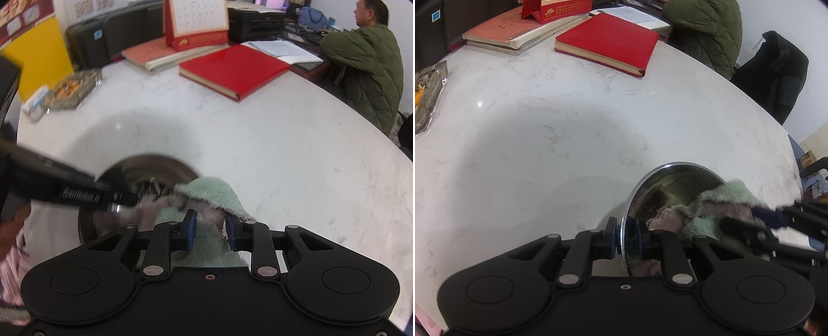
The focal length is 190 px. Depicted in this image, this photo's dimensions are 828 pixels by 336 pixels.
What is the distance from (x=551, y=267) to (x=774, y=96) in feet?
4.623

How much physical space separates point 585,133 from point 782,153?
1.607 feet

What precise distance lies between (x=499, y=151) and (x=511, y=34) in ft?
0.810

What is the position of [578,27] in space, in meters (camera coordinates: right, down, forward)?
(-0.097, -0.311, 0.298)

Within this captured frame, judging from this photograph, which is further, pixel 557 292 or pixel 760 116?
pixel 760 116

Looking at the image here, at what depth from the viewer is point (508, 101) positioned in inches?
8.14

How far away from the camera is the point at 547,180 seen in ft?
0.599

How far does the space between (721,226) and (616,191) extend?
110 millimetres

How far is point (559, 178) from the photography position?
18.7 centimetres

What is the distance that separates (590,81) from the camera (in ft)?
0.868

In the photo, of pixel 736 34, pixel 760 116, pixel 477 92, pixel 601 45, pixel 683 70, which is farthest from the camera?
pixel 736 34

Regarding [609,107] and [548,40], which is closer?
[609,107]

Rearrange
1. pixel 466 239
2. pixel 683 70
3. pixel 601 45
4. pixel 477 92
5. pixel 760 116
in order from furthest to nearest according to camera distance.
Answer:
pixel 760 116 → pixel 683 70 → pixel 601 45 → pixel 477 92 → pixel 466 239

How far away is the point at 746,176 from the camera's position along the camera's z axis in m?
0.283

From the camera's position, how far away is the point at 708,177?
15.6 centimetres

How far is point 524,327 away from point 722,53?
3.858 feet

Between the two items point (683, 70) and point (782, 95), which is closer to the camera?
point (683, 70)

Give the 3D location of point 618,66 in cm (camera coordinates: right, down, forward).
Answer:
(-1.3, -19.0, 28.8)

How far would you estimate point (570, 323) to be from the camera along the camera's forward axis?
1.48 inches

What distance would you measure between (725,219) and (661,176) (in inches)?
2.62

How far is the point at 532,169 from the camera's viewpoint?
18.2cm

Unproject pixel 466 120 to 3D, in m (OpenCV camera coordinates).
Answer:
(-0.205, -0.075, 0.176)

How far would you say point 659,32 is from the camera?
0.530 meters
